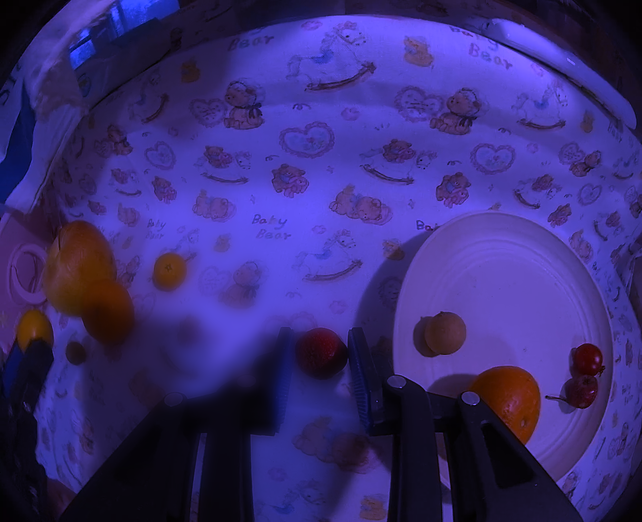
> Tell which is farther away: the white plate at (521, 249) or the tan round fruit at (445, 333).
the white plate
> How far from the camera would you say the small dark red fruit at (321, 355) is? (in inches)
4.3 inches
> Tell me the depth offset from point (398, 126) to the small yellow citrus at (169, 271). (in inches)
1.0 inches
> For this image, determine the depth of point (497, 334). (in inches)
4.8 inches
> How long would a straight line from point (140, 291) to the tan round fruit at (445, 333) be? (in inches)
9.1 inches
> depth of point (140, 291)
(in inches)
6.8 inches
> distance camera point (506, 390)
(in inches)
2.9 inches
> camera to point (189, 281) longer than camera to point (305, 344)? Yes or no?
yes
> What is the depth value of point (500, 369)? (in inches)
3.4 inches
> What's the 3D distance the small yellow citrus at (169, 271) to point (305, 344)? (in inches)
4.5 inches
